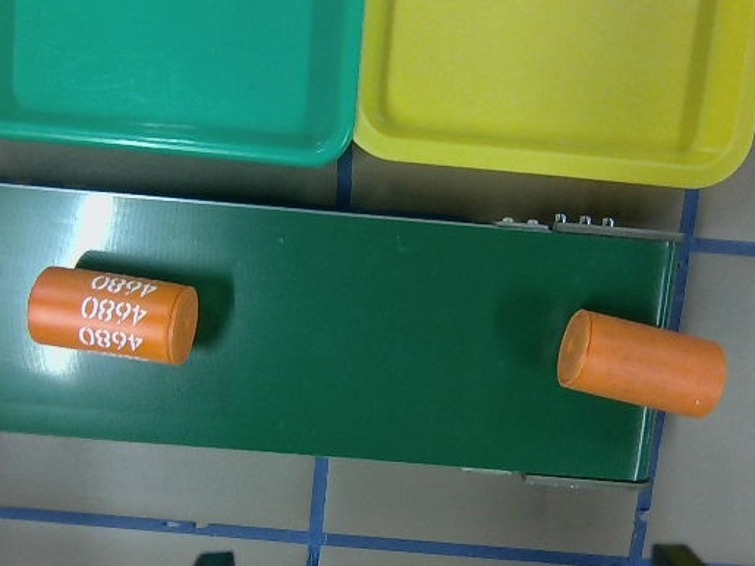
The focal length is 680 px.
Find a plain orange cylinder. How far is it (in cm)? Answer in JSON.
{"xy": [614, 358], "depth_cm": 38.4}
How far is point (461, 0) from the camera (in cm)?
44.3
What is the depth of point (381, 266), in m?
0.405
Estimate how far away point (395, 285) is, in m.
0.407
